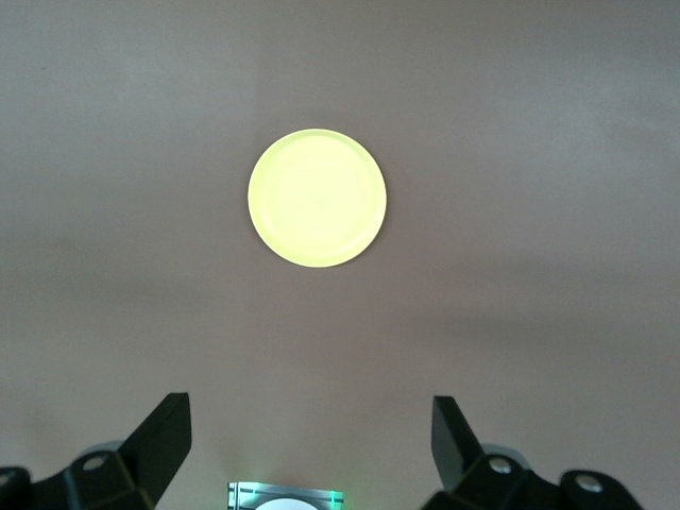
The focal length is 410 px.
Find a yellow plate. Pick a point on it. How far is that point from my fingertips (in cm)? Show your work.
Where the fingertips would meet: pixel (315, 406), depth: about 16.4 cm
Yellow plate: pixel (317, 196), depth: about 56.5 cm
Ahead = object depth - fingertip depth = 56.5 - 16.4 = 40.1 cm
Right of the fingertips: about -2.4 cm
Down from the fingertips: about -14.3 cm
Straight-line distance = sqrt(ahead^2 + right^2 + down^2) = sqrt(40.1^2 + (-2.4)^2 + (-14.3)^2) = 42.6 cm
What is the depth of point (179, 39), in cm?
52.1
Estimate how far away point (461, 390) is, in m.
0.636
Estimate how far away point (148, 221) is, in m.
0.581
